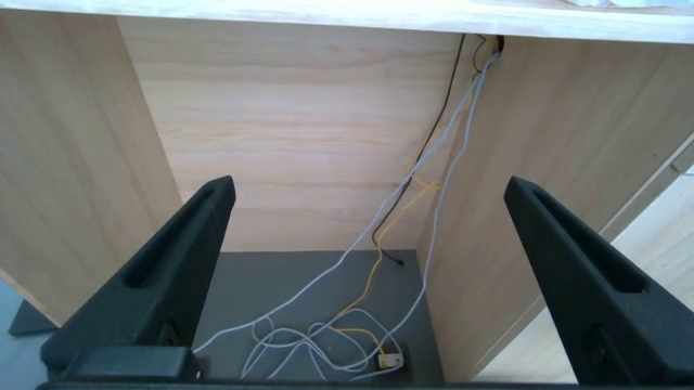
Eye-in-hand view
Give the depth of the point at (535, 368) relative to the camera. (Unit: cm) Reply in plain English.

The point at (535, 368) lies at roughly 83.8 cm from the camera.

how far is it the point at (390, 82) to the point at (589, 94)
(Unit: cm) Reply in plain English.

As the crow flies, the point at (390, 82) to the point at (589, 94) is 40.9 cm.

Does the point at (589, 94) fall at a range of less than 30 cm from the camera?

No.

